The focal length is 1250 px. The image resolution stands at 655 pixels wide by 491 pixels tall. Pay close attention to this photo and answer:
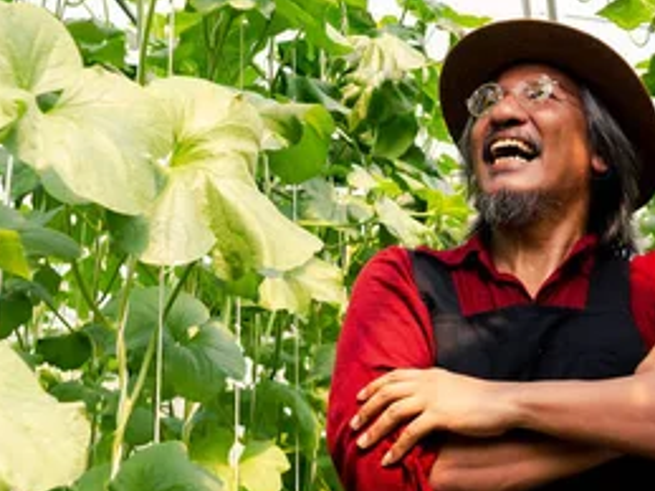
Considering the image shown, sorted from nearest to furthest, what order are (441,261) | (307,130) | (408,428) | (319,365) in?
(408,428) → (441,261) → (307,130) → (319,365)

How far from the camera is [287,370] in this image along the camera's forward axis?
2.33m

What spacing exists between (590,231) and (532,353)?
0.29m

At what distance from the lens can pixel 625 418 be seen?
40.4 inches

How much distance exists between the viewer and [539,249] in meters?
1.32

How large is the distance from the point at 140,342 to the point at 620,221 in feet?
1.81

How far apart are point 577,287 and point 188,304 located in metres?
0.46

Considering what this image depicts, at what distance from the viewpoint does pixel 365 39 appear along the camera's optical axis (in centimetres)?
201

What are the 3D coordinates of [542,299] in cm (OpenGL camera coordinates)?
(21, -5, -123)

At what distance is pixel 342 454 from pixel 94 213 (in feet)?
1.15

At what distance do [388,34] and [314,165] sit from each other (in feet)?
1.61

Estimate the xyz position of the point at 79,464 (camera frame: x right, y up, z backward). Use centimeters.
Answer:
(-12, -11, -62)

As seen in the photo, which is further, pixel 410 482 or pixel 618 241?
pixel 618 241

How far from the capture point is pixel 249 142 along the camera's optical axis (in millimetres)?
1015

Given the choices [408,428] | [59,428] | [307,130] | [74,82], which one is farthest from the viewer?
[307,130]

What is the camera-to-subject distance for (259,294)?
1.61m

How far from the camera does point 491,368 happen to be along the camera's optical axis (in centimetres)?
116

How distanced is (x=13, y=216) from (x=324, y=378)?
3.58ft

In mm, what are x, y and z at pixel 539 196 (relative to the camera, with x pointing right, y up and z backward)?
(220, 51, -1285)

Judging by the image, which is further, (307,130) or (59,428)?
(307,130)

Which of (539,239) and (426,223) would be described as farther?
(426,223)

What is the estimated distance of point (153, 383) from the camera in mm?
1593

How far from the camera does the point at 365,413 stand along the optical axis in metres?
1.09
